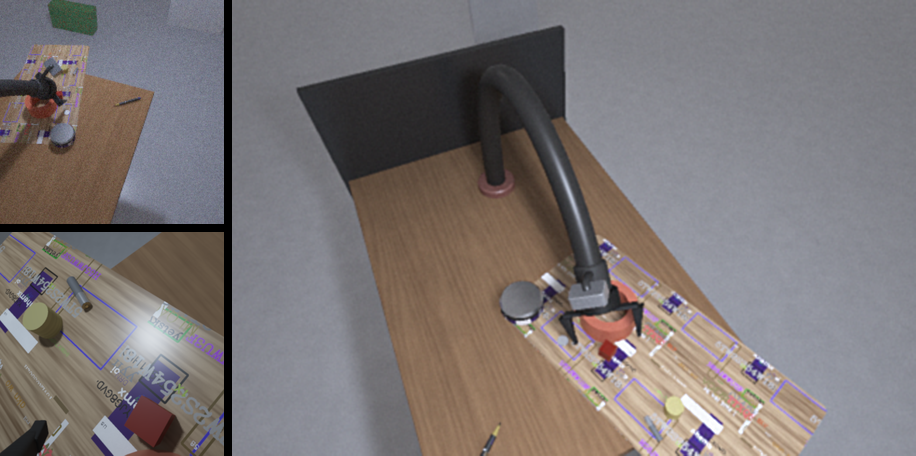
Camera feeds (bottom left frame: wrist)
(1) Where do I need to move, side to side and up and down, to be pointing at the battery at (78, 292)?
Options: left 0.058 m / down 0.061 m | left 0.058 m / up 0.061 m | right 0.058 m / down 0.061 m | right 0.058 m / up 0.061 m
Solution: left 0.058 m / up 0.061 m
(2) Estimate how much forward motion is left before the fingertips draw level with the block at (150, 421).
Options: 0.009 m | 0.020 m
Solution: 0.020 m
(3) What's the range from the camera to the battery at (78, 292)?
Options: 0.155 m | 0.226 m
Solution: 0.226 m
